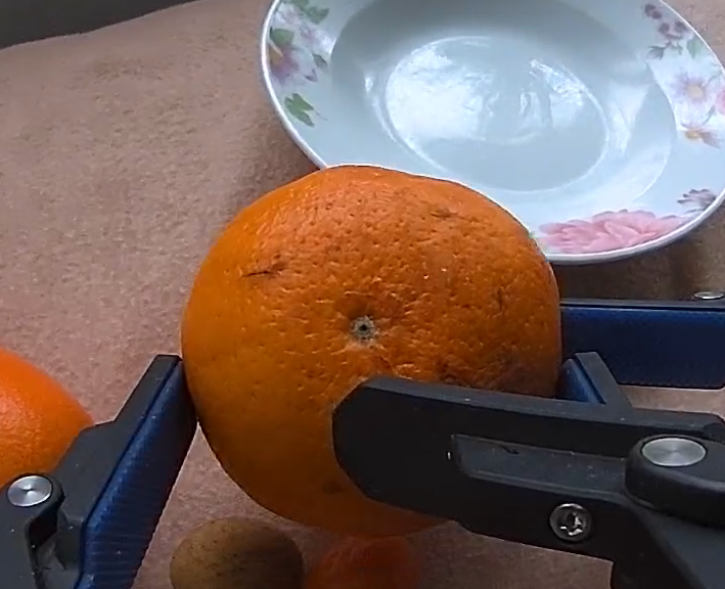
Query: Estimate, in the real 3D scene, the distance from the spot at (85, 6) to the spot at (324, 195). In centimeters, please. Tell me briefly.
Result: From the spot at (85, 6) to the spot at (324, 195) it is 35.6 cm.
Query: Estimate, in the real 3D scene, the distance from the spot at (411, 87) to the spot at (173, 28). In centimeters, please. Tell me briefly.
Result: From the spot at (411, 87) to the spot at (173, 28) it is 11.2 cm.
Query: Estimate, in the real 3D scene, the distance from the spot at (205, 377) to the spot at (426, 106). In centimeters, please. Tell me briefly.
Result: From the spot at (205, 377) to the spot at (426, 106) it is 15.6 cm.
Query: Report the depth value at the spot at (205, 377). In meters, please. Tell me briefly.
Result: Along the camera's viewing axis, the spot at (205, 377) is 0.107 m out.
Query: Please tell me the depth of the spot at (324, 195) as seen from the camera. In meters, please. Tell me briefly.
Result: The distance between the lens and the spot at (324, 195) is 0.111 m.
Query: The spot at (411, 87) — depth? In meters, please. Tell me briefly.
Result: The distance from the camera to the spot at (411, 87) is 0.233 m.
